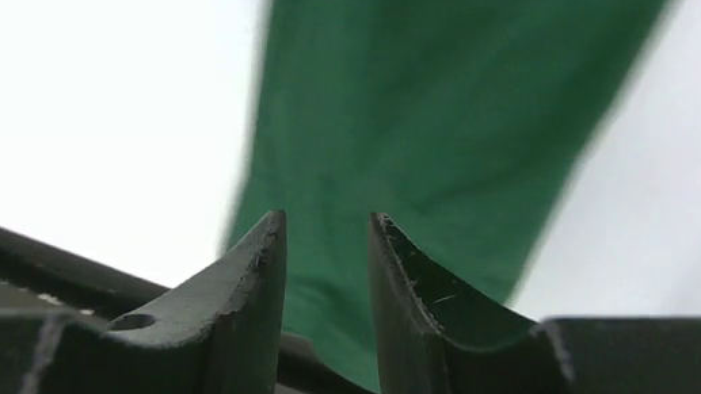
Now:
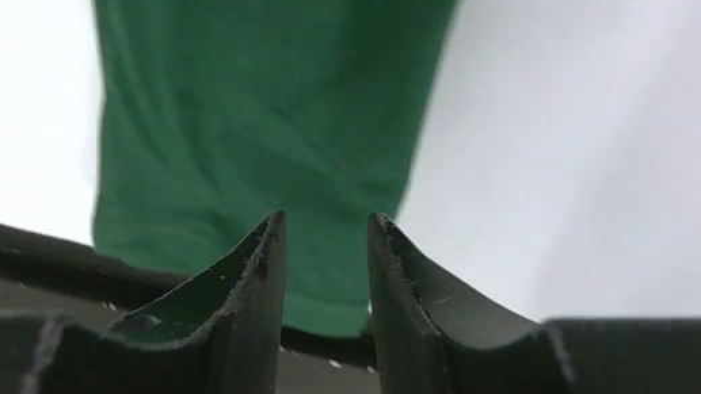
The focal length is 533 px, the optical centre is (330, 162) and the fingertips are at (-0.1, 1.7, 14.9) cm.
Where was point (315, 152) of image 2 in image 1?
[442, 243]
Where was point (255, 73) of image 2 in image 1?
[399, 170]
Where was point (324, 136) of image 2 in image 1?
[454, 231]
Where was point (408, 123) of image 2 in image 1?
[535, 229]
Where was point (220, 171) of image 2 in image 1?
[345, 247]
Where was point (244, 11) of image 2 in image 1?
[402, 117]
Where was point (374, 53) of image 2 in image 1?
[515, 165]
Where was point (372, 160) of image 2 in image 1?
[495, 257]
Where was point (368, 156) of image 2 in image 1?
[492, 253]
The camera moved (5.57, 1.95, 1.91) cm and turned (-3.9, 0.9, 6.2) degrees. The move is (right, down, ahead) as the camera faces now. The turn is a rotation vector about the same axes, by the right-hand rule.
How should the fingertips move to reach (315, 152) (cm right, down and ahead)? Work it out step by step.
Match in image 1: (442, 243)
Lens distortion: small
Corrected for the turn = (442, 243) rotated by (3.9, -0.9, -6.2) degrees = (439, 194)
Shift in x = 439 - 315 = 124 px
Pixels from centre = 439 - 330 = 109 px
Depth = (focal length * move right - pixels from centre * move ahead) / shift = (533 * 5.57 - 109 * 1.91) / 124 = (2968.81 - 208.19) / 124 = 2760.62 / 124 = 22.3 cm
Right of the camera = (x - centre x) * depth / focal length = (315 - 330) * 22.3 / 533 = -0.6 cm
Down from the camera = (y - centre y) * depth / focal length = (152 - 162) * 22.3 / 533 = -0.4 cm
From the fingertips = (right, down, depth) - fingertips = (-0.6, -0.4, 22.3) - (-0.1, 1.7, 14.9) = (-0.5, -2.1, 7.4) cm
Between the fingers? no
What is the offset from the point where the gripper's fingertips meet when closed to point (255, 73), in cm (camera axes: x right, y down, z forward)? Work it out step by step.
Match in image 1: (399, 170)
Lens distortion: small
Corrected for the turn = (399, 170) rotated by (3.9, -0.9, -6.2) degrees = (389, 127)
Shift in x = 389 - 255 = 134 px
Pixels from centre = 389 - 330 = 59 px
Depth = (focal length * move right - pixels from centre * move ahead) / shift = (533 * 5.57 - 59 * 1.91) / 134 = (2968.81 - 112.69) / 134 = 2856.12 / 134 = 21.3 cm
Right of the camera = (x - centre x) * depth / focal length = (255 - 330) * 21.3 / 533 = -3.0 cm
Down from the camera = (y - centre y) * depth / focal length = (73 - 162) * 21.3 / 533 = -3.6 cm
From the fingertips = (right, down, depth) - fingertips = (-3.0, -3.6, 21.3) - (-0.1, 1.7, 14.9) = (-2.9, -5.3, 6.4) cm
Between the fingers? no
